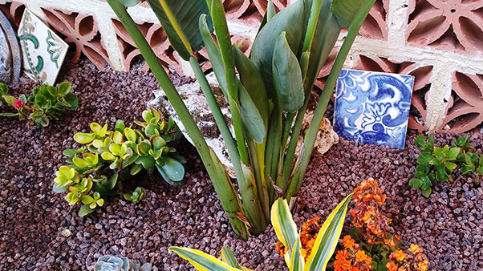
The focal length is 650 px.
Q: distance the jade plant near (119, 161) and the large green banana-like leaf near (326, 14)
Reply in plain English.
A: They're about 515 mm apart.
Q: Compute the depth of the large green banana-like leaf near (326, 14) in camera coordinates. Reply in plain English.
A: It's roughly 1107 mm from the lens.
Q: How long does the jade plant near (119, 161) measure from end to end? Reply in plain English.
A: 281 mm, roughly.
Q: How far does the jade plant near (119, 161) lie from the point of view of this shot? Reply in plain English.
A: Estimated at 1296 mm.
